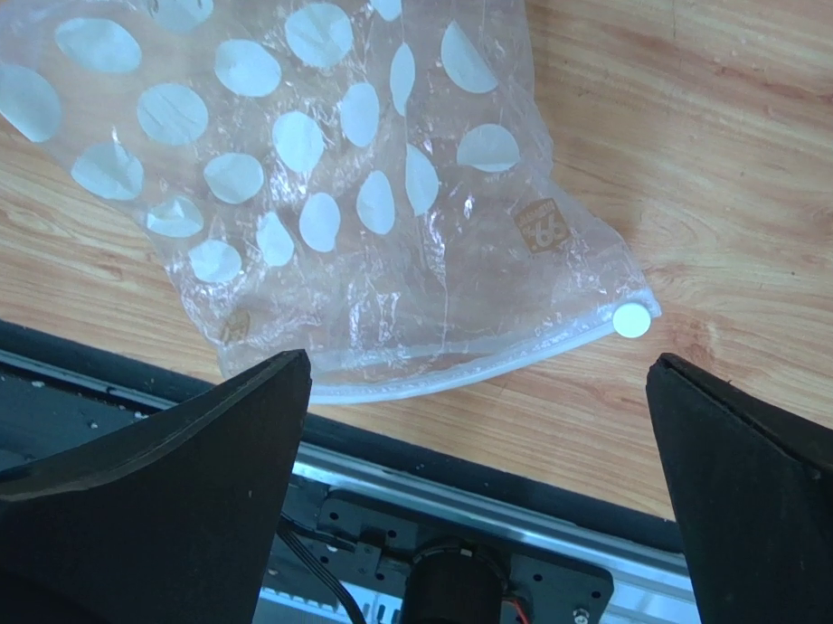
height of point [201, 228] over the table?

0.03 m

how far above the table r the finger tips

0.17 m

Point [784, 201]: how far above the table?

0.00 m

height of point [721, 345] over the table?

0.00 m

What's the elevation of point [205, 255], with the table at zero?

0.02 m

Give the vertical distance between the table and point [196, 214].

0.03 m

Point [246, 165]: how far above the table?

0.03 m

